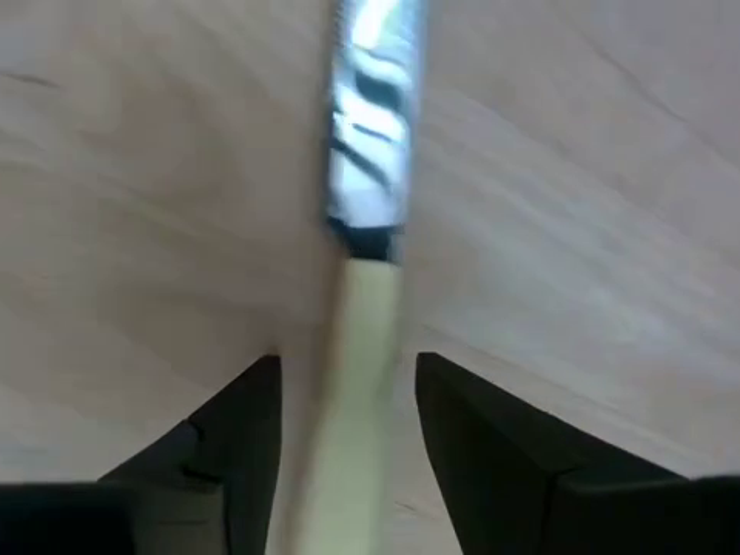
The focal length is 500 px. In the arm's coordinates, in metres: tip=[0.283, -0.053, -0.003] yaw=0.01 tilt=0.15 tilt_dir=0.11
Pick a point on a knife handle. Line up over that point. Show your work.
Knife handle: at (359, 370)
Spot straight below the gripper: (341, 363)
Error right in the picture ≈ 0.004 m
Error up in the picture ≈ -0.002 m
Picture right, in the arm's axes = (cos(yaw), sin(yaw)) = (cos(0.01), sin(0.01)) = (1.000, 0.010)
Picture up, in the arm's axes = (-sin(yaw), cos(yaw)) = (-0.010, 1.000)
Move = error right × picture right + error up × picture up = 0.004 × (1.000, 0.010) + (-0.002) × (-0.010, 1.000) = (0.004, -0.002) m
Goal = tip + move = (0.283, -0.053) + (0.004, -0.002) = (0.287, -0.055) m
Length of the move = √(0.004² + (-0.002)²) = 0.004 m
Lined up before moving (within 0.02 m)? 0.004 < 0.02, so yes
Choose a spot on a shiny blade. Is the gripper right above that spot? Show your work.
Shiny blade: at (372, 100)
Spot straight below the gripper: (341, 363)
Error right in the picture ≈ 0.009 m
Error up in the picture ≈ 0.056 m
Picture right, in the arm's axes = (cos(yaw), sin(yaw)) = (cos(0.01), sin(0.01)) = (1.000, 0.010)
Picture up, in the arm's axes = (-sin(yaw), cos(yaw)) = (-0.010, 1.000)
Move = error right × picture right + error up × picture up = 0.009 × (1.000, 0.010) + 0.056 × (-0.010, 1.000) = (0.008, 0.056) m
Goal = tip + move = (0.283, -0.053) + (0.008, 0.056) = (0.291, 0.003) m
Length of the move = √(0.008² + 0.056²) = 0.057 m
Lined up (within 0.02 m)? 0.057 ≥ 0.02, so no
